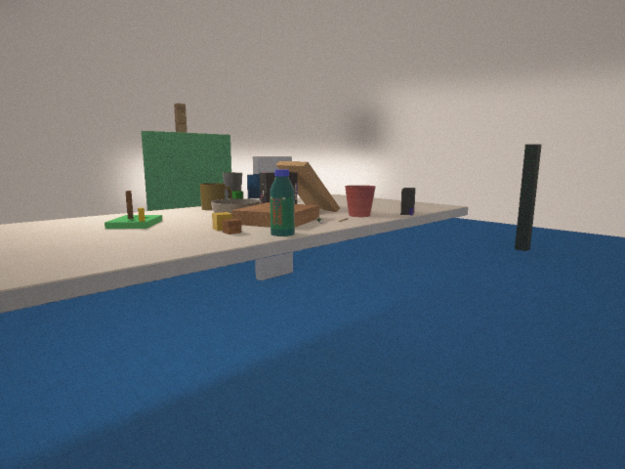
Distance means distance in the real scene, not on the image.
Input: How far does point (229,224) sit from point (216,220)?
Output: Roughly 6cm.
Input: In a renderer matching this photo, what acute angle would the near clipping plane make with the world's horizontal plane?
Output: Roughly 79 degrees.
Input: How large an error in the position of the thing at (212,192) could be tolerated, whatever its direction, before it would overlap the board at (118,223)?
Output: Roughly 22cm.
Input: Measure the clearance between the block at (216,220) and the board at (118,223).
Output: Roughly 15cm.
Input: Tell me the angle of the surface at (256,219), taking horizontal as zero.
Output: Roughly 90 degrees.
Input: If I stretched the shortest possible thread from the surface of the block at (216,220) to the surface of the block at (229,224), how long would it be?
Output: Roughly 2cm.
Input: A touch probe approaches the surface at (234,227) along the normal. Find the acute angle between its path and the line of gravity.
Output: Roughly 90 degrees.
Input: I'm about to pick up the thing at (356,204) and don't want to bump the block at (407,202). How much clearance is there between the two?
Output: Roughly 8cm.
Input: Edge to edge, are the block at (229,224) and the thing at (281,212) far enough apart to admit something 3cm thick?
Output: Yes.
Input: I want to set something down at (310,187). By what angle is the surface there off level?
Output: Roughly 51 degrees.
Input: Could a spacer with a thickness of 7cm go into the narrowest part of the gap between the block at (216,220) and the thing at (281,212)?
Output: Yes.
